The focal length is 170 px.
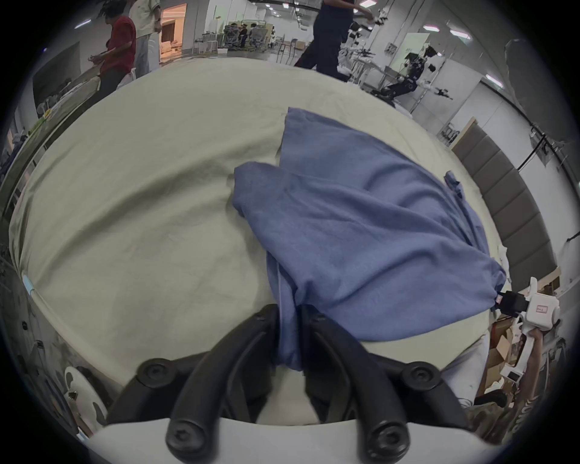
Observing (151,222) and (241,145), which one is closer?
(151,222)

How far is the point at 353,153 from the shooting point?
21.1cm

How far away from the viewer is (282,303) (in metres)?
0.104

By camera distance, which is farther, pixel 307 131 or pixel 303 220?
pixel 307 131

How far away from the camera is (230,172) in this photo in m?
0.150

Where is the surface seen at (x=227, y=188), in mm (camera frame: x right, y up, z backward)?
(-55, 39, -141)

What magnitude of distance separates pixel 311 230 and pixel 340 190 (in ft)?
0.172

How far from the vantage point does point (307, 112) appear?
0.239m

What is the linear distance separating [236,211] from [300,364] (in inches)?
4.63

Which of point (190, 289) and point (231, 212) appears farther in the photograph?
point (231, 212)

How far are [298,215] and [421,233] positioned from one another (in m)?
0.151

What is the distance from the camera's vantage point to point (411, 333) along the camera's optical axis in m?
0.122

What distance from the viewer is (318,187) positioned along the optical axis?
0.152 m

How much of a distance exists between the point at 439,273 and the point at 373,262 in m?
0.116

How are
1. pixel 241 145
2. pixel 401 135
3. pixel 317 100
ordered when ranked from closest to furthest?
pixel 241 145, pixel 317 100, pixel 401 135

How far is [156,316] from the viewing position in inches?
3.23

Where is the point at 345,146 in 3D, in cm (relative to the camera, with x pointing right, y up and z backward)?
(7.7, 12.0, -21.2)

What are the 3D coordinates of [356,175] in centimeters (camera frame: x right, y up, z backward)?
(7.8, 6.7, -18.6)

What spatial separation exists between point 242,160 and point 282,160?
0.138ft

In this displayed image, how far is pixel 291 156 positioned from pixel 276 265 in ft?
0.397

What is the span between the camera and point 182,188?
0.425 ft

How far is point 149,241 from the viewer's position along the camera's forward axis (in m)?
0.102

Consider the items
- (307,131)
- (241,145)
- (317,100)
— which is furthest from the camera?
(317,100)
